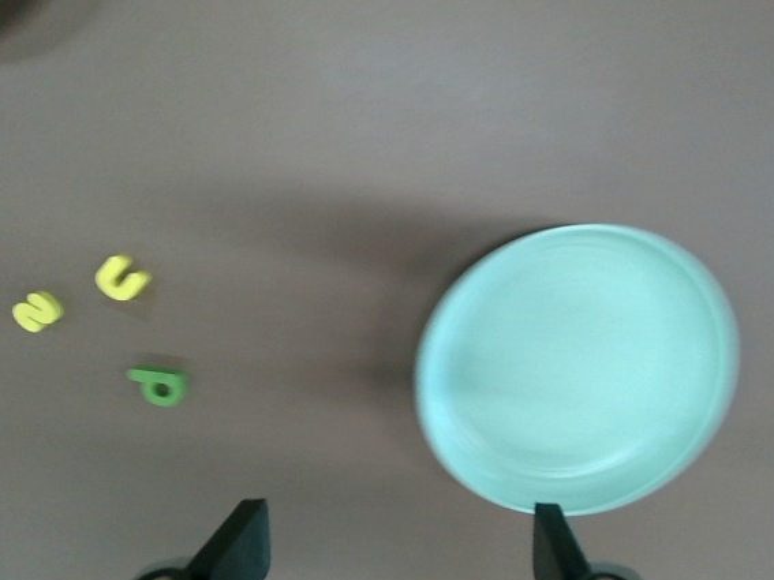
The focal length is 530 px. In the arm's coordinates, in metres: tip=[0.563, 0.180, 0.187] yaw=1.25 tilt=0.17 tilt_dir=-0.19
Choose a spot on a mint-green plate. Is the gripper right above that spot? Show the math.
Mint-green plate: pixel (578, 358)
Spot straight below the gripper: (413, 338)
Offset right in the image: about 0.108 m
Offset up in the image: about -0.015 m
Image right, in the arm's axes = (cos(yaw), sin(yaw)) = (cos(1.25), sin(1.25)) = (0.315, 0.949)
Image up, in the arm's axes = (-sin(yaw), cos(yaw)) = (-0.949, 0.315)
Move = offset right * image right + offset up * image up = 0.108 * (0.315, 0.949) + (-0.015) * (-0.949, 0.315) = (0.048, 0.098) m
Goal = tip + move = (0.563, 0.180) + (0.048, 0.098) = (0.611, 0.278) m
Distance to move = sqrt(0.048^2 + 0.098^2) = 0.109 m
Lined up (within 0.02 m)? 0.109 >= 0.02, so no
